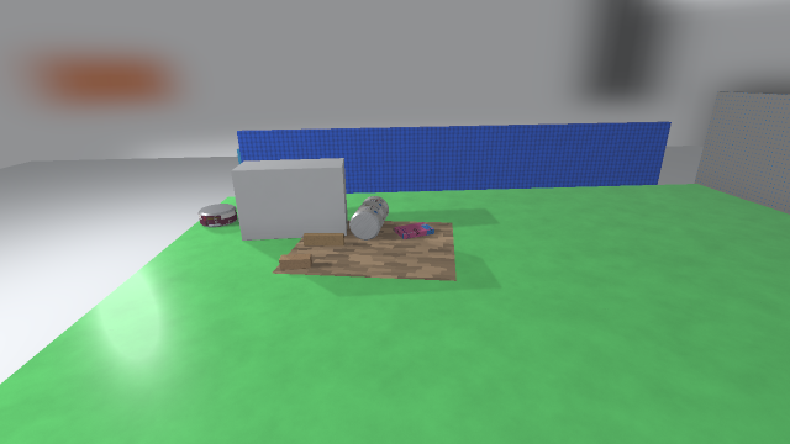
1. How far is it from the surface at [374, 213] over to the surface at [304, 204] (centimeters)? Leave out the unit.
15.2
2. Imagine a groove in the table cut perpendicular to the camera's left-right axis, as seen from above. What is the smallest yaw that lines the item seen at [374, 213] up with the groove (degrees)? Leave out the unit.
9
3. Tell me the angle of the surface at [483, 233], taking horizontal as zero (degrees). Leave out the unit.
0
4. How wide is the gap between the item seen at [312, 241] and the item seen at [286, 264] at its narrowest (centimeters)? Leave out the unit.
8.0
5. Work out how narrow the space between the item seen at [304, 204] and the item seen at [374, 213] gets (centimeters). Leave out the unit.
1.3
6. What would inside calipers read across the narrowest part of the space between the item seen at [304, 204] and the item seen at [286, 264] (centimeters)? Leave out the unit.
12.9
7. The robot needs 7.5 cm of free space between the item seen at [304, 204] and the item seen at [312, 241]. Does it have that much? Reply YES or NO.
NO
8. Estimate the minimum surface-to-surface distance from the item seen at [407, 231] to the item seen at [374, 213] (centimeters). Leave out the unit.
2.6
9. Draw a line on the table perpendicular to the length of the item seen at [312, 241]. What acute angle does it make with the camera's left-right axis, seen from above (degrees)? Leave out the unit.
87
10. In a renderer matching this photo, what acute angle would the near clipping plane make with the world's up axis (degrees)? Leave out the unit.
20
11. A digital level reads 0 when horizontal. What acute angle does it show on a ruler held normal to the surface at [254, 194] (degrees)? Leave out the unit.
0
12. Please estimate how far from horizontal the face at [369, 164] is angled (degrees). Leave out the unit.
90
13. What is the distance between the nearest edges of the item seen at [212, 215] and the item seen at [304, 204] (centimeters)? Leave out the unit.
5.4
